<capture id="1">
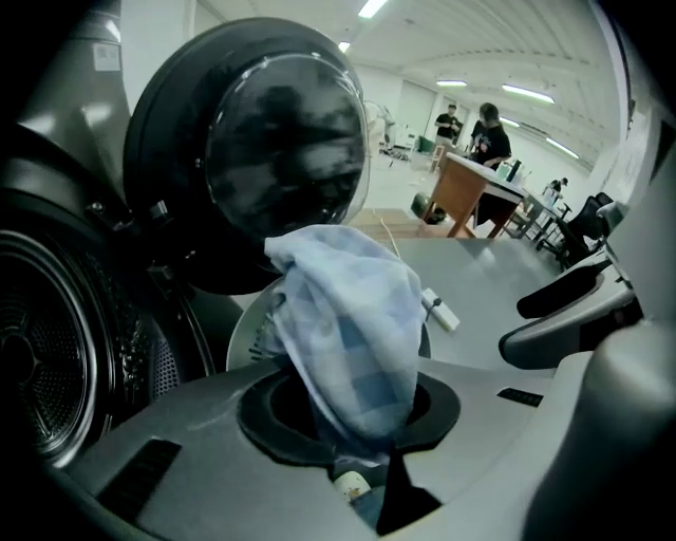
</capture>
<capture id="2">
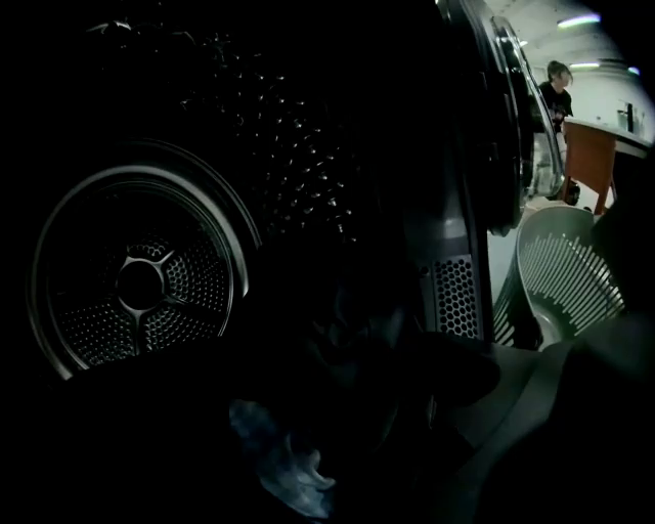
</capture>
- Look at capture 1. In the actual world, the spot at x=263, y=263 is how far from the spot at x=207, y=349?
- 186 mm
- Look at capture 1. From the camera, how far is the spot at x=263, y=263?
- 217 mm
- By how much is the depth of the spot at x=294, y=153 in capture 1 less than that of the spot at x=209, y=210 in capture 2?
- 103 mm
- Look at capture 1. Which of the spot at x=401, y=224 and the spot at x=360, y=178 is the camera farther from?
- the spot at x=401, y=224
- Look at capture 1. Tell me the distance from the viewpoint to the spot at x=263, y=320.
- 308 mm
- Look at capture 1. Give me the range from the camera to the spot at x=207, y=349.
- 209 mm
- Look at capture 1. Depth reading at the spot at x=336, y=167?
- 261 mm
